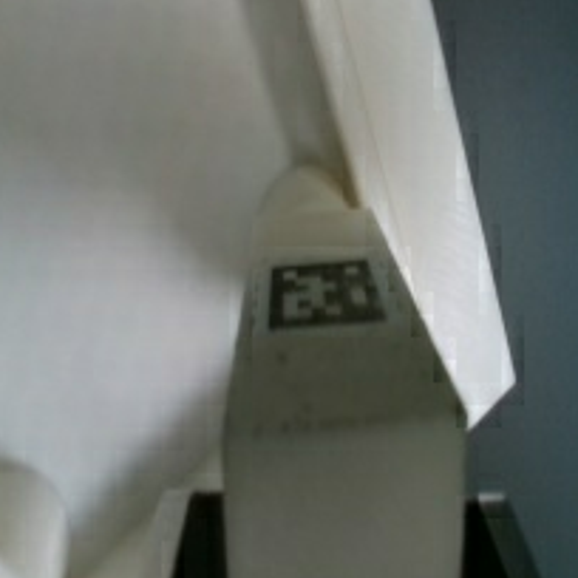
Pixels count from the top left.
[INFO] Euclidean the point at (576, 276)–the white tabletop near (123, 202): 6.2 in
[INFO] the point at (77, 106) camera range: 5.2 in
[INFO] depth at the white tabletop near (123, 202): 5.5 in
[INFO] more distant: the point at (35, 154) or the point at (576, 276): the point at (576, 276)
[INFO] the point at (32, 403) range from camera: 5.9 in
